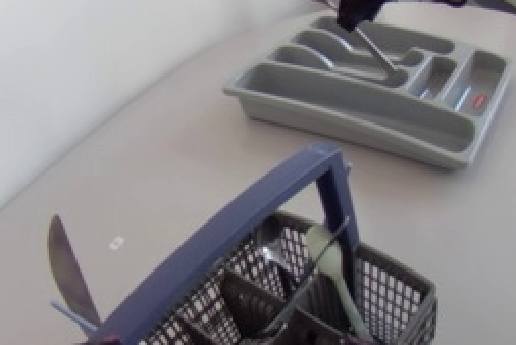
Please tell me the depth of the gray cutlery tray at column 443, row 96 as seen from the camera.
53.7 cm

